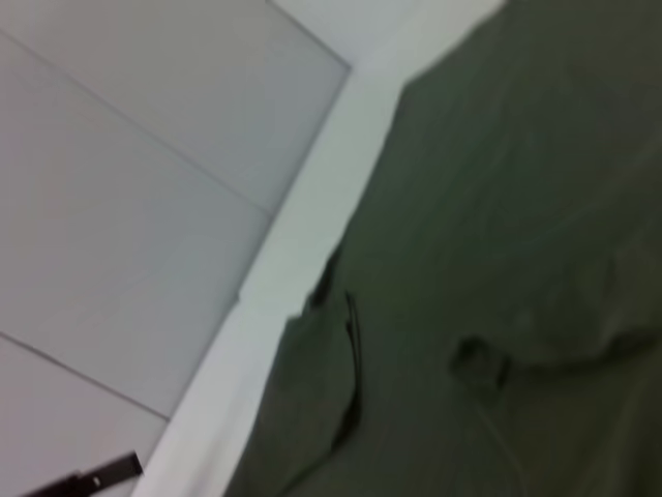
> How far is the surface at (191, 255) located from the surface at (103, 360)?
~21.9cm
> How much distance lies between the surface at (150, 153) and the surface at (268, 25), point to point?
~41.7cm
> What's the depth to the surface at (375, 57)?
~124.6cm
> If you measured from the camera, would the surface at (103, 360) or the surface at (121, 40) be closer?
The surface at (103, 360)
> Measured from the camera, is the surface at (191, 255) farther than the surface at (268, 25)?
No
